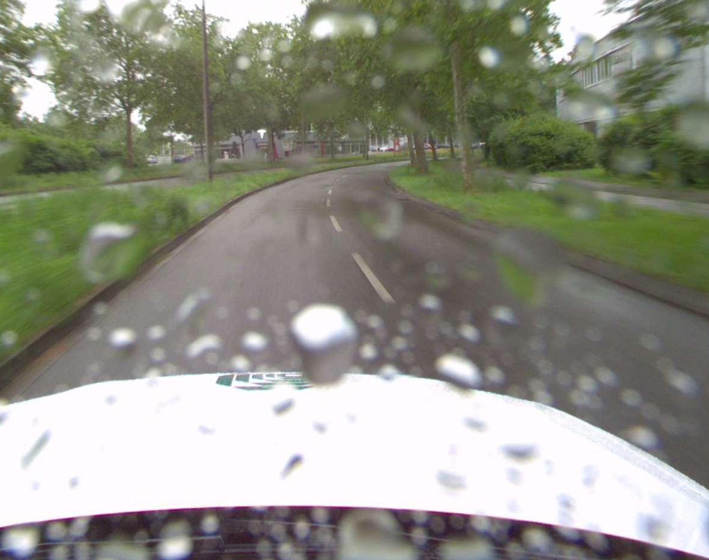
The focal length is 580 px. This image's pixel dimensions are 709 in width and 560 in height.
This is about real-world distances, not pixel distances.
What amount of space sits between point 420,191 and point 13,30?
17.3m

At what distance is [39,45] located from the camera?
857 inches

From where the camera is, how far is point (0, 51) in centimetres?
2167

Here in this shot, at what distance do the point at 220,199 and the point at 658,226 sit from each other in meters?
10.8

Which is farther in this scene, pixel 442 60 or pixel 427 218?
pixel 442 60

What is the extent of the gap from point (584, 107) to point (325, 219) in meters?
9.05

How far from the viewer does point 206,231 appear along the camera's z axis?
11923 millimetres

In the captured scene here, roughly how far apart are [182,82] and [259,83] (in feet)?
54.2

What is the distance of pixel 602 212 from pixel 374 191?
1352 centimetres

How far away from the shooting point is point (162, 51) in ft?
117

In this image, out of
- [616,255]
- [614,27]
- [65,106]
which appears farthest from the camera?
[65,106]

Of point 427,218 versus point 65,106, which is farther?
point 65,106

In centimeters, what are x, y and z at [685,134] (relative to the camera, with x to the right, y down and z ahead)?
(1048, -479, 2035)

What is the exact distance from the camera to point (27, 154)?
38.2 meters

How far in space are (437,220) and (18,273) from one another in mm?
11129

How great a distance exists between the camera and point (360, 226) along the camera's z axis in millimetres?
13220

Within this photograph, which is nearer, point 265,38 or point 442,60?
point 442,60

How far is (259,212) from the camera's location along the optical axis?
16.0 metres

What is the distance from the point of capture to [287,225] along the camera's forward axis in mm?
13159

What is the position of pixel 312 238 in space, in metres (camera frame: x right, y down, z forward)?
(-0.85, -0.76, 11.09)

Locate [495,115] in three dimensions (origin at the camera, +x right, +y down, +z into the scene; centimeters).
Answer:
(1341, -1581, 5761)

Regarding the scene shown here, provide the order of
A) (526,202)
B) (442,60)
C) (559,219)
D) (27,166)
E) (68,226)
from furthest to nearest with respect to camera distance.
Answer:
(27,166) > (442,60) > (526,202) > (559,219) > (68,226)

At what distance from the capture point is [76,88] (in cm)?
3220
